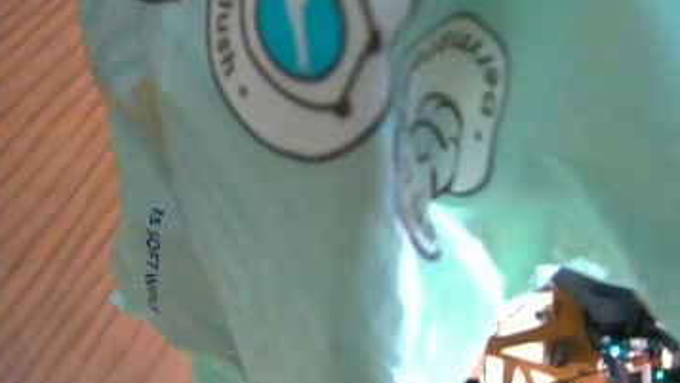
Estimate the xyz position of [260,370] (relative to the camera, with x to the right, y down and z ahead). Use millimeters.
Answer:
(-9, 20, 70)

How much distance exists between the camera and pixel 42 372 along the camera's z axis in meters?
0.151

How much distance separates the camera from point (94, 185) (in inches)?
6.70

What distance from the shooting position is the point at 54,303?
15.6 centimetres

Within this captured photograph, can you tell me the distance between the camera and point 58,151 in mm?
161

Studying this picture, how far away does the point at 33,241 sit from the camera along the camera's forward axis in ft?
0.500

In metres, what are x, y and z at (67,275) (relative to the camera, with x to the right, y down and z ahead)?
(-0.072, 0.022, 0.160)

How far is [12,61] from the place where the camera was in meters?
0.152

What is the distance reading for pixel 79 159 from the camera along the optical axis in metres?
0.167

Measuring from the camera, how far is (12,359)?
5.68 inches

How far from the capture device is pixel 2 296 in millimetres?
143

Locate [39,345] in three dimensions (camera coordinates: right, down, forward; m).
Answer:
(-0.075, 0.039, 0.151)
